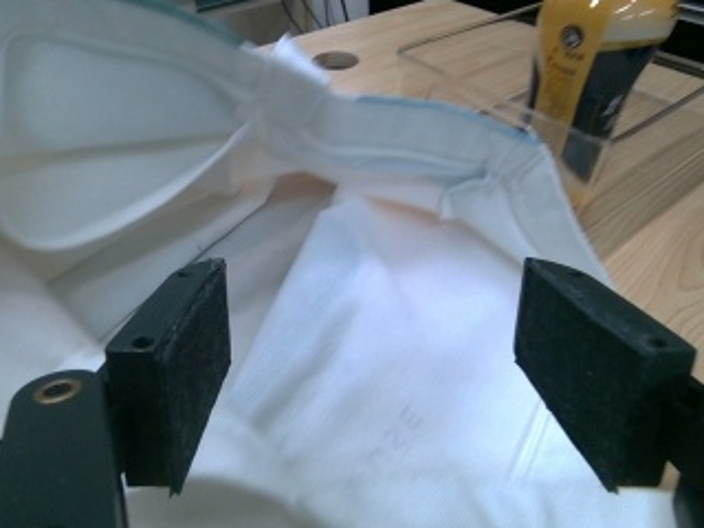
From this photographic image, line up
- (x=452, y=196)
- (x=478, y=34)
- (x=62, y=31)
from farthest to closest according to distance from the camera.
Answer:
(x=478, y=34) > (x=452, y=196) > (x=62, y=31)

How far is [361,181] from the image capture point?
0.236 metres

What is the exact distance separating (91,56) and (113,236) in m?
0.086

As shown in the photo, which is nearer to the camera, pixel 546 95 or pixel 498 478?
pixel 498 478

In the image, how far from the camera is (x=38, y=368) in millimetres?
170

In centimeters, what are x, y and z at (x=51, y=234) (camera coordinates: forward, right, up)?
(21.4, -14.1, 1.4)

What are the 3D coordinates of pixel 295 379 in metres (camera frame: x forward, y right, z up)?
(0.183, -0.022, -0.045)

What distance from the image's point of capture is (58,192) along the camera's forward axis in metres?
0.213

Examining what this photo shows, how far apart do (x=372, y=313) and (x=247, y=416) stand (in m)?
0.067

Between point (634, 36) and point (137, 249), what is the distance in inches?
10.77

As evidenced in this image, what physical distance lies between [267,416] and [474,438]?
0.287ft

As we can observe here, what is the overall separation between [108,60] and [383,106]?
114 mm

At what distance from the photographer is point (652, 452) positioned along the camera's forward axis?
72 millimetres

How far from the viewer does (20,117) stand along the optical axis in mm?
186

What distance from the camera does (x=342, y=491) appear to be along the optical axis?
181mm

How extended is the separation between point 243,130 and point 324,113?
1.86 inches

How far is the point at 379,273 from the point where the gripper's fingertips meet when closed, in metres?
0.106

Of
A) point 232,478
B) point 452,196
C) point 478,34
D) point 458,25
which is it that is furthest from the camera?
point 458,25

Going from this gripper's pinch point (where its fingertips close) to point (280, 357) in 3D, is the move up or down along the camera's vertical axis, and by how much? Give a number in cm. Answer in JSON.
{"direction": "down", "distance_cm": 3.0}

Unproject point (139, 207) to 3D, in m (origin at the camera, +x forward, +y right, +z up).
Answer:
(0.229, -0.105, 0.028)

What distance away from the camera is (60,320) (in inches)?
7.63

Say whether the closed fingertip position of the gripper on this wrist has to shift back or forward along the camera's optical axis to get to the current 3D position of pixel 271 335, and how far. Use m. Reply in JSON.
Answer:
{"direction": "forward", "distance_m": 0.073}

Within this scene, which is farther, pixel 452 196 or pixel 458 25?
pixel 458 25

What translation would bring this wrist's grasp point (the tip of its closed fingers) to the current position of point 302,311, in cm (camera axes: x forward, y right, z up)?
(8.1, -2.4, -1.3)

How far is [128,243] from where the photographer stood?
0.875 feet

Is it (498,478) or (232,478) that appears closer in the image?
(232,478)

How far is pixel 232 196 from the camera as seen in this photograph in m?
0.298
